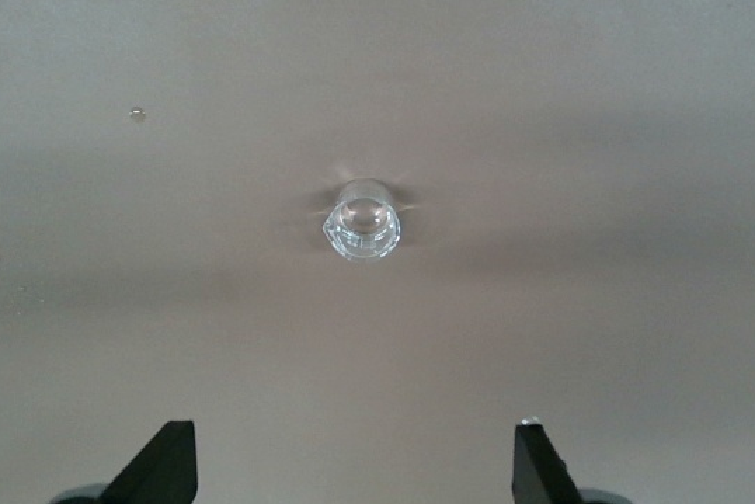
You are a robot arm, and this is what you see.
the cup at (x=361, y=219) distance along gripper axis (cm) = 26.9
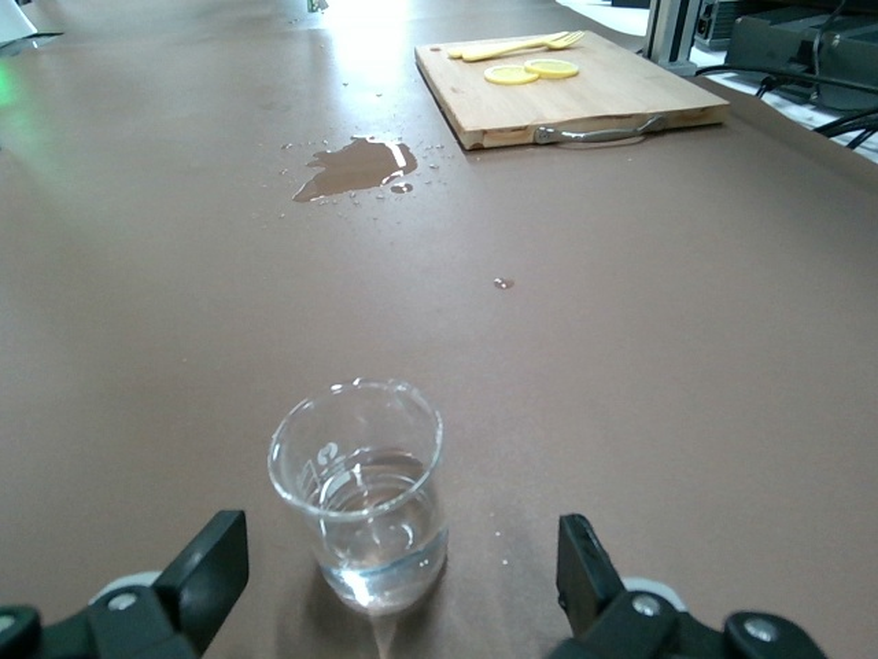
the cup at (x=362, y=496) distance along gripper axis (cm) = 3.6
